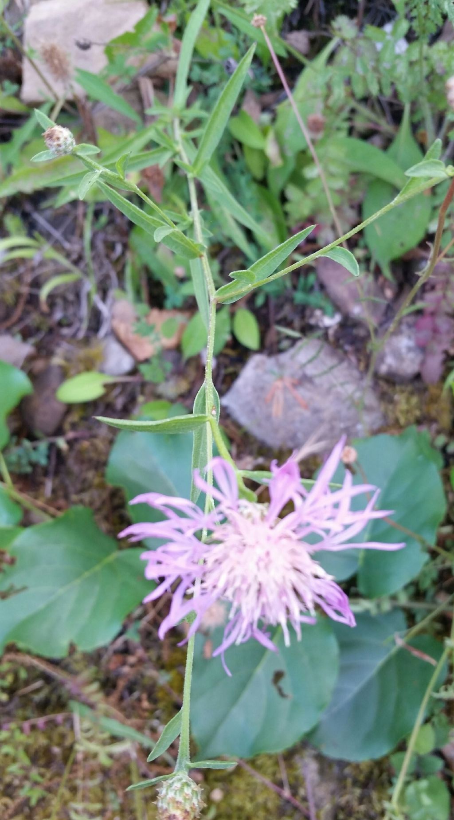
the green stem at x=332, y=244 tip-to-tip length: 5 cm.
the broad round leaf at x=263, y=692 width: 5 cm.
